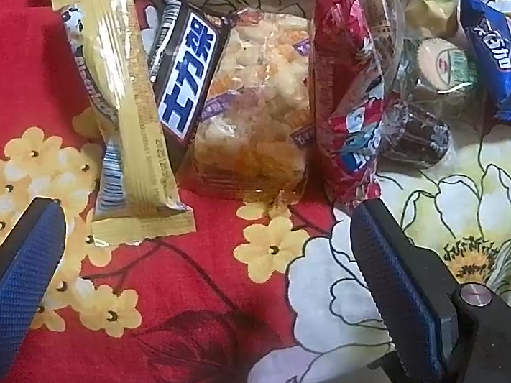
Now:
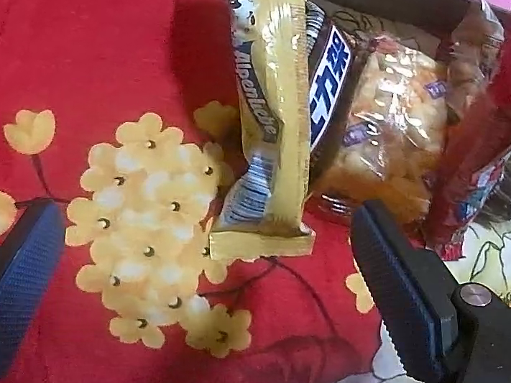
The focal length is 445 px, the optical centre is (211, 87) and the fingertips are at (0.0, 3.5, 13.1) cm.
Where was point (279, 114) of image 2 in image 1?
[114, 103]
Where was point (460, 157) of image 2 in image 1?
[330, 107]
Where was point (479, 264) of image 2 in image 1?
[407, 216]
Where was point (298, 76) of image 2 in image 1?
[131, 66]
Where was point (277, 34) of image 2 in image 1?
[111, 34]
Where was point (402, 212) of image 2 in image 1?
[283, 176]
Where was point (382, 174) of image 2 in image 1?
[246, 141]
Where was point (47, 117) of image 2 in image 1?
out of view
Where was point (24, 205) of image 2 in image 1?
out of view
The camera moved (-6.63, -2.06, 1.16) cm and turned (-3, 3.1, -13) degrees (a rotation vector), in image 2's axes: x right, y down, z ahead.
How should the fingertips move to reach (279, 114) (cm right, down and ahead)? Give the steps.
Match in image 1: (114, 103)
Lens distortion: small
Without the rotation = (114, 103) rotated by (3, -3.1, 13) degrees = (90, 55)
Disparity in x = 90 − 279 = -189 px
Pixels from centre = 90 − 211 = -121 px
Depth = (focal length × move right − pixels from centre × move ahead) ÷ disparity = (445 × (-6.63) − (-121) × 1.16) ÷ (-189) = (-2950.35 − (-140.36)) ÷ (-189) = -2809.99 ÷ (-189) = 14.9 cm
Right of the camera = (x − centre x) × depth ÷ focal length = (279 − 211) × 14.9 ÷ 445 = 2.3 cm
Down from the camera = (y − centre y) × depth ÷ focal length = (114 − 87) × 14.9 ÷ 445 = 0.9 cm
Offset = (right, down, depth) − fingertips = (2.3, 0.9, 14.9) − (0.0, 3.5, 13.1) = (2.3, -2.6, 1.8) cm
Between the fingers? no
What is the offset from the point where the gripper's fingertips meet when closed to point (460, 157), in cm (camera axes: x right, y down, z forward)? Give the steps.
Match in image 1: (330, 107)
Lens distortion: too large to triangulate
Depth by eye ≈ 14.6 cm
Right of the camera ≈ 9.3 cm
Down from the camera ≈ 2.6 cm
Offset = (right, down, depth) − fingertips = (9.3, 2.6, 14.6) − (0.0, 3.5, 13.1) = (9.3, -0.9, 1.5) cm
Between the fingers? no
